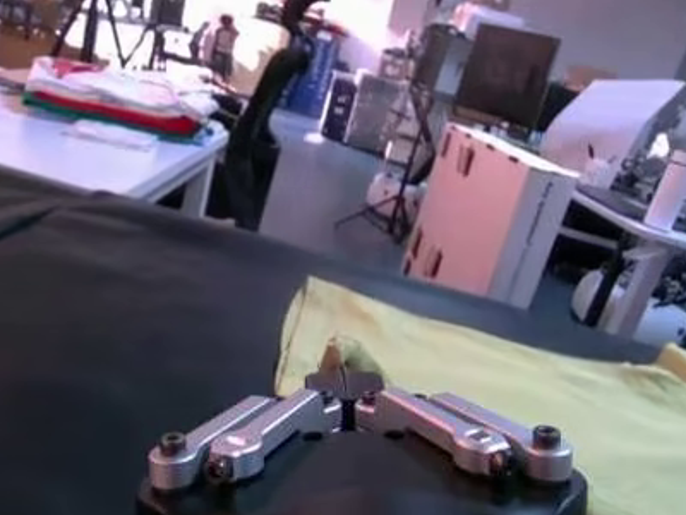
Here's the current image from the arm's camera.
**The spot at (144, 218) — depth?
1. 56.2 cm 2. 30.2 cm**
1. 56.2 cm

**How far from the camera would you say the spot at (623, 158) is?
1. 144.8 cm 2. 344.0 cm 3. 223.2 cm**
3. 223.2 cm

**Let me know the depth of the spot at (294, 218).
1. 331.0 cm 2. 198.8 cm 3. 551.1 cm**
1. 331.0 cm

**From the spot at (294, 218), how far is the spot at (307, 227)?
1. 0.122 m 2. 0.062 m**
1. 0.122 m

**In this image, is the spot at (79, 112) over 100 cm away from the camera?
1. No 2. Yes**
1. No

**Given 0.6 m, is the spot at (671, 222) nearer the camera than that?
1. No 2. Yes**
1. No

